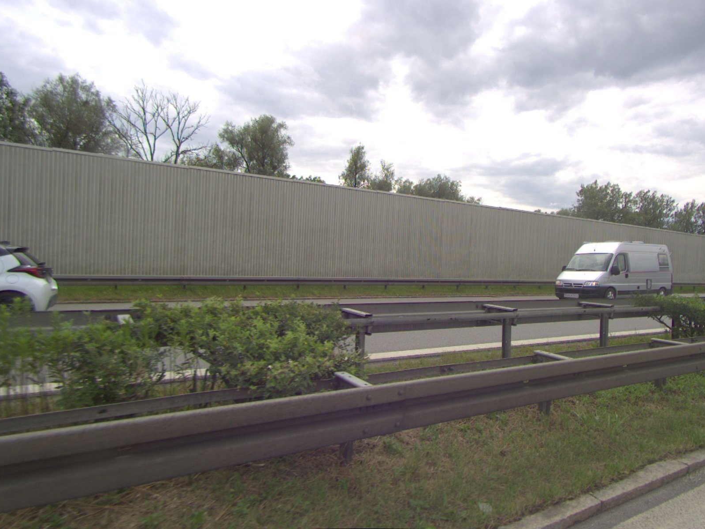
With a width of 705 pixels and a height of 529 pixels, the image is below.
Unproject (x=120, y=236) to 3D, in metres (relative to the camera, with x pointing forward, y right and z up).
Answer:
(15.00, -7.83, 0.92)

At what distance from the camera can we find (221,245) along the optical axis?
16.6 m

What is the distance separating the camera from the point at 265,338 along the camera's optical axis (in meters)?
2.98

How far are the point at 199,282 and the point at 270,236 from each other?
354cm

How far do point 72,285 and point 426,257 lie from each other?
1597cm

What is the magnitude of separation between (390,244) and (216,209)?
312 inches

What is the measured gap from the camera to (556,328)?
8331 millimetres

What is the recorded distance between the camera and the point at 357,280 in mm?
17363

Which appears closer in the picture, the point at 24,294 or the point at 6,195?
the point at 24,294

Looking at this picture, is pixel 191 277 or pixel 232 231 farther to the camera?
pixel 232 231

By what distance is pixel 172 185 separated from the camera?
15.7 m

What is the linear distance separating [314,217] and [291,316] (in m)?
15.1

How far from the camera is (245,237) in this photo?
1699 cm

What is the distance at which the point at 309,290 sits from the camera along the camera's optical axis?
16.2 meters

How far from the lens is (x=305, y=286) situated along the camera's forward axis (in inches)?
655

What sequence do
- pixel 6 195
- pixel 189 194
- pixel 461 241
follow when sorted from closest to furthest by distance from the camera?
pixel 6 195 < pixel 189 194 < pixel 461 241

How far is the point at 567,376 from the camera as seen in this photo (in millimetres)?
3474

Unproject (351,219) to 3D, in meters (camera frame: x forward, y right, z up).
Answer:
(19.21, -0.03, 1.90)

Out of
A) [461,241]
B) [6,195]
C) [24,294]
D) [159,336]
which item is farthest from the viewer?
[461,241]

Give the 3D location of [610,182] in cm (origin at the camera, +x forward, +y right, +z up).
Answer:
(7277, 4421, 1349)

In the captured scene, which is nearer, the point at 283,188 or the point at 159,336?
the point at 159,336

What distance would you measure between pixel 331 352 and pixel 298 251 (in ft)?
49.8

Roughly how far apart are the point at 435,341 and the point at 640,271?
14376mm
